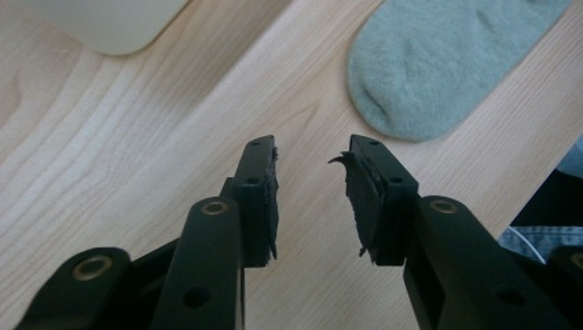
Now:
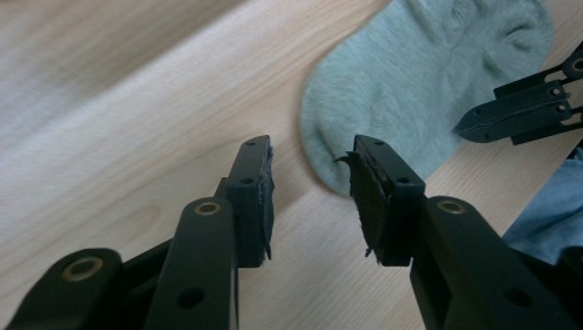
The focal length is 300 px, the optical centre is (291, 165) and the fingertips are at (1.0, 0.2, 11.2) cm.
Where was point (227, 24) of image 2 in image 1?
[279, 25]
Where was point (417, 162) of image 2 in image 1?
[457, 98]
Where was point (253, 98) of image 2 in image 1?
[309, 76]
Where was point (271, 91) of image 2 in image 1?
[322, 67]
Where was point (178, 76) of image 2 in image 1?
[252, 73]
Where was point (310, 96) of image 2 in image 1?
[353, 65]
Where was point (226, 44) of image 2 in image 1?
[281, 41]
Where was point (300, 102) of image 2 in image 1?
[346, 71]
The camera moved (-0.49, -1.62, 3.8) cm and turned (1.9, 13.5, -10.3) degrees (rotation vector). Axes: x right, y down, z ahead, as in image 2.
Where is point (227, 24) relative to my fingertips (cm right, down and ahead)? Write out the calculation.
In image 1: (279, 25)
Lens distortion: small
With the camera's turn undone = (279, 25) rotated by (-1.9, -13.5, 10.3) degrees = (233, 27)
Disparity in x = 233 − 227 = 6 px, too small to triangulate
Depth ≈ 12.9 cm
Right of the camera = (x − centre x) × depth ÷ focal length = (227 − 291) × 12.9 ÷ 300 = -2.8 cm
Down from the camera = (y − centre y) × depth ÷ focal length = (24 − 165) × 12.9 ÷ 300 = -6.1 cm
Offset = (right, down, depth) − fingertips = (-2.8, -6.1, 12.9) − (1.0, 0.2, 11.2) = (-3.8, -6.3, 1.7) cm
If I closed now, would that point be between the fingertips? no
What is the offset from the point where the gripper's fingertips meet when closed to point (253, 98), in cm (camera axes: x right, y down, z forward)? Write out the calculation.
In image 1: (309, 76)
Lens distortion: small
With the camera's turn undone = (309, 76) rotated by (-1.9, -13.5, 10.3) degrees = (253, 84)
Disparity in y = 84 − 98 = -14 px
Pixels from centre = 84 − 165 = -81 px
Depth = (focal length × move down − pixels from centre × move ahead) ÷ disparity = (300 × (-1.62) − (-81) × 3.8) ÷ (-14) = (-486 − (-307.8)) ÷ (-14) = -178.2 ÷ (-14) = 12.7 cm
Right of the camera = (x − centre x) × depth ÷ focal length = (253 − 291) × 12.7 ÷ 300 = -1.6 cm
Down from the camera = (y − centre y) × depth ÷ focal length = (98 − 165) × 12.7 ÷ 300 = -2.8 cm
Offset = (right, down, depth) − fingertips = (-1.6, -2.8, 12.7) − (1.0, 0.2, 11.2) = (-2.6, -3.0, 1.5) cm
If I closed now, would that point be between the fingertips? no
